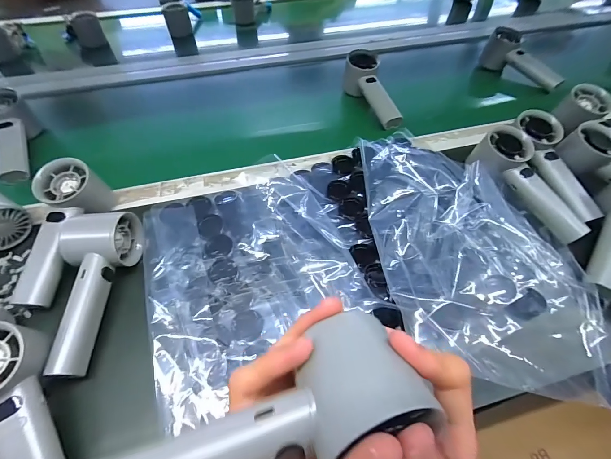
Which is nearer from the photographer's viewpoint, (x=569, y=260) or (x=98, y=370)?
(x=98, y=370)

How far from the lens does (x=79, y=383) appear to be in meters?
0.263

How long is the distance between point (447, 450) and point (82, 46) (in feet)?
3.129

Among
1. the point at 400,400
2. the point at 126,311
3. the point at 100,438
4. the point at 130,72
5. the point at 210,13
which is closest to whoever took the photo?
the point at 400,400

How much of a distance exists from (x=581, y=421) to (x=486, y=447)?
31.1 cm

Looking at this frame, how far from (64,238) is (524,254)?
0.475m

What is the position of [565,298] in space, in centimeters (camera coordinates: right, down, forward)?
(25.9, 6.9, 30.2)

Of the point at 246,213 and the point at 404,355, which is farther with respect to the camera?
the point at 246,213

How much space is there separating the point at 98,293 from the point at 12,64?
687 mm

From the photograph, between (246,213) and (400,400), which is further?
(246,213)

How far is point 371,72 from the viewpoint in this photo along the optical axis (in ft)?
1.695

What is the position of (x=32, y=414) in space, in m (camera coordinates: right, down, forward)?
(-0.208, 0.140, 0.231)

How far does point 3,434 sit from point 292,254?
26.3cm

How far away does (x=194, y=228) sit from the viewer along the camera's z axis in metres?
0.341

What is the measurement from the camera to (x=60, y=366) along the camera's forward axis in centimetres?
25.1

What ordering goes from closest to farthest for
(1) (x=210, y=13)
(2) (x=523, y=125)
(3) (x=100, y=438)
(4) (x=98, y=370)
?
1. (3) (x=100, y=438)
2. (4) (x=98, y=370)
3. (2) (x=523, y=125)
4. (1) (x=210, y=13)

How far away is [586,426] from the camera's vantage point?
0.651 m

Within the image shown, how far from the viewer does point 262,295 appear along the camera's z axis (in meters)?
0.308

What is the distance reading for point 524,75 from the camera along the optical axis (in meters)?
0.574

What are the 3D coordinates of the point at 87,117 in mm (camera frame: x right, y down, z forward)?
(-683, -351, 951)

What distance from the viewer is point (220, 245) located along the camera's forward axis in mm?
333

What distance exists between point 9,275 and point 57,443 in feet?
0.651

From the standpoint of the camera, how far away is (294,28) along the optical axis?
3.582 ft
